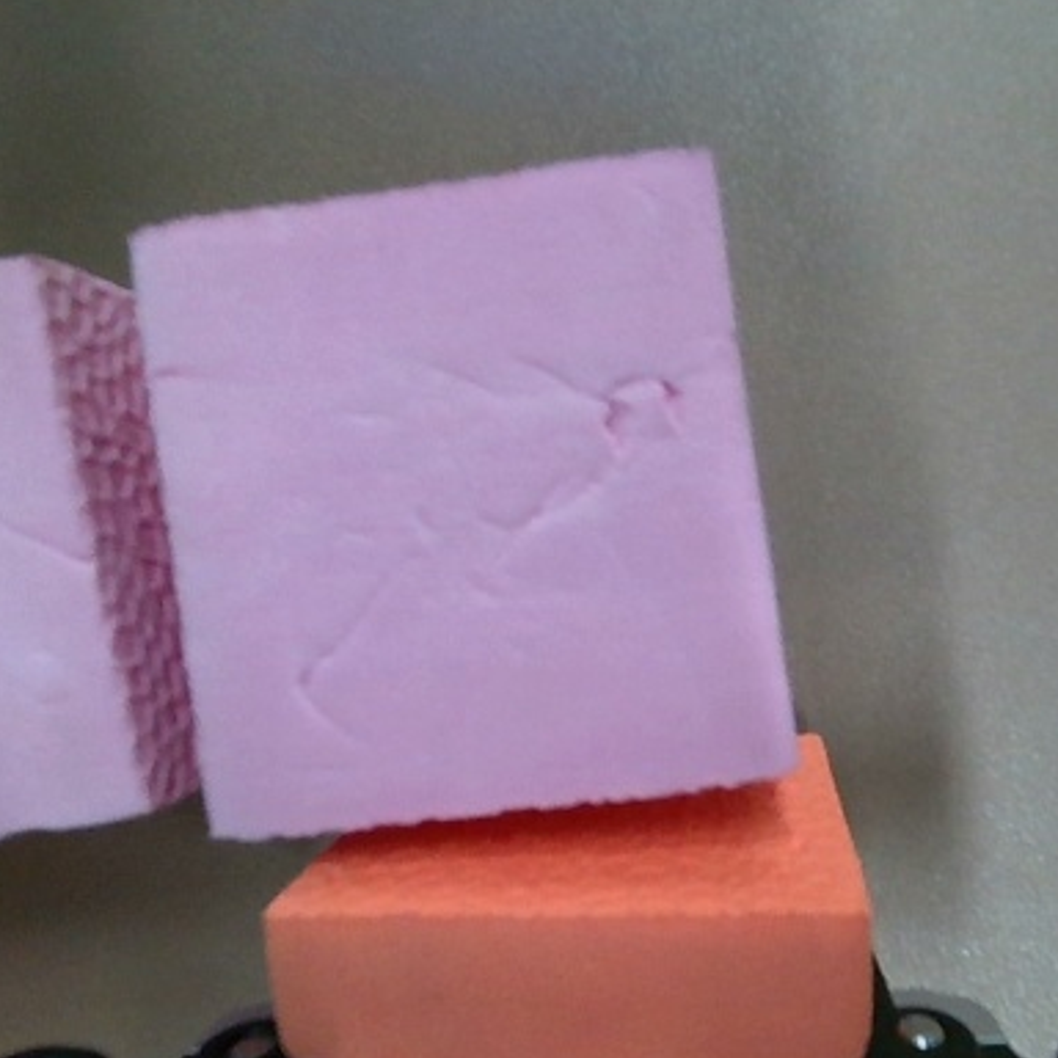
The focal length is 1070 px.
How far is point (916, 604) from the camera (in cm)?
16.2
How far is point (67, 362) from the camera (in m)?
0.109
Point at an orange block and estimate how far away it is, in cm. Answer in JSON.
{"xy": [596, 1001], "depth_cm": 9.9}
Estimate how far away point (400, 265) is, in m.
0.105
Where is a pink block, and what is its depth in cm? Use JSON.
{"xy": [450, 409], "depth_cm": 10.4}
